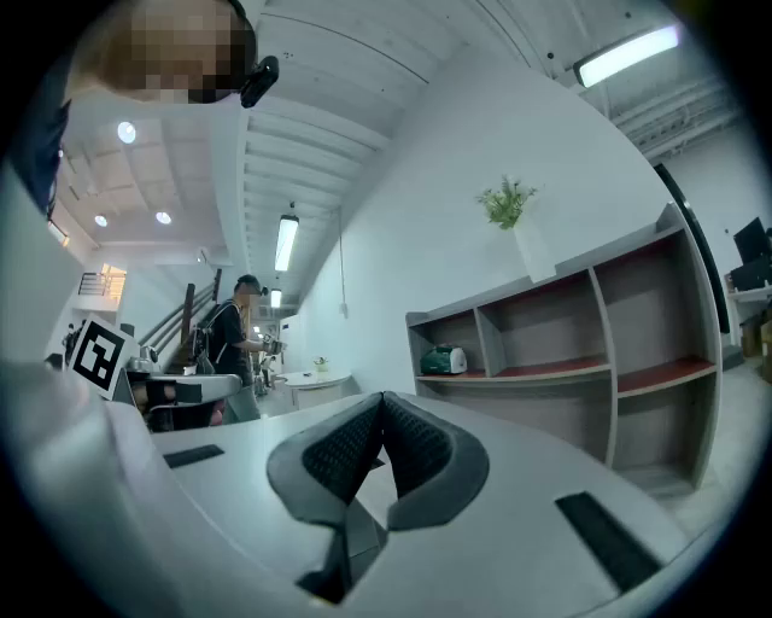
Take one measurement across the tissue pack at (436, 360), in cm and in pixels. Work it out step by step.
Physical span: about 17.2 cm
Opposite edges: (420, 360), (466, 360)
Apparent span = 466 - 420 = 46 px
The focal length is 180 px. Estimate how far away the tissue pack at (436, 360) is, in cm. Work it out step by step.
Distance from the camera = focal length * physical span / apparent span = 180 * 17.2 / 46 = 67.3 cm
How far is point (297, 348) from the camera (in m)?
3.487
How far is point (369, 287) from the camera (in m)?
1.290
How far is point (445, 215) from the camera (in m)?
0.751
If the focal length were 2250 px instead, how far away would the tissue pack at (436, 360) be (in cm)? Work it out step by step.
Distance from the camera = focal length * physical span / apparent span = 2250 * 17.2 / 46 = 841.3 cm
